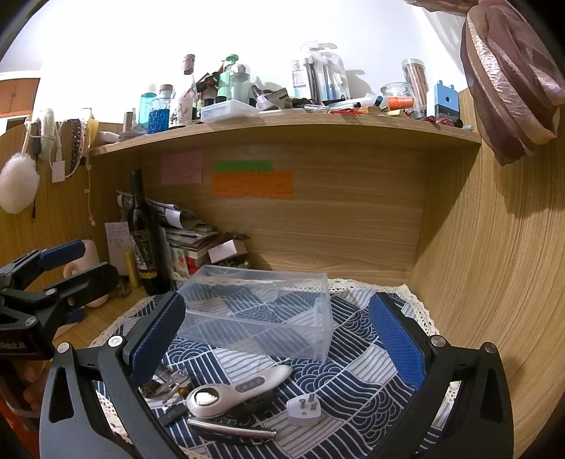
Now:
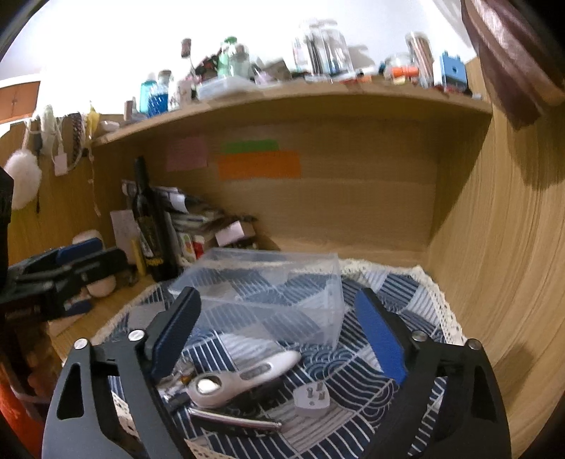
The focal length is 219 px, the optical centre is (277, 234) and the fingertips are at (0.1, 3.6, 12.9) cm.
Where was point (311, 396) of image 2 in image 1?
[303, 407]
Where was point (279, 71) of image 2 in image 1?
[281, 99]
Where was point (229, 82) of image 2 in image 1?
[231, 106]
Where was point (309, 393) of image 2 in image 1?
[302, 404]
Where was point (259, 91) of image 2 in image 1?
[260, 117]
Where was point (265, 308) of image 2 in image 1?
[256, 324]
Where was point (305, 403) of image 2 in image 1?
[298, 413]
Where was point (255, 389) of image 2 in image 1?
[249, 401]
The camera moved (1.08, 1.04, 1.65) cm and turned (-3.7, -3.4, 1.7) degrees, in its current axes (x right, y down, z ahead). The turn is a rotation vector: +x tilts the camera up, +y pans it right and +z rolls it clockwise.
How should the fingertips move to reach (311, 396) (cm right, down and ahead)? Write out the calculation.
In image 1: (303, 407)
Lens distortion: too large to triangulate
Depth by eye ≈ 18.3 cm
Right of the camera ≈ 3.7 cm
Down from the camera ≈ 17.3 cm
From the fingertips = (right, down, depth) - fingertips = (3.7, 17.3, 18.3) - (0.1, 3.6, 12.9) = (3.6, 13.7, 5.4) cm
Between the fingers? no
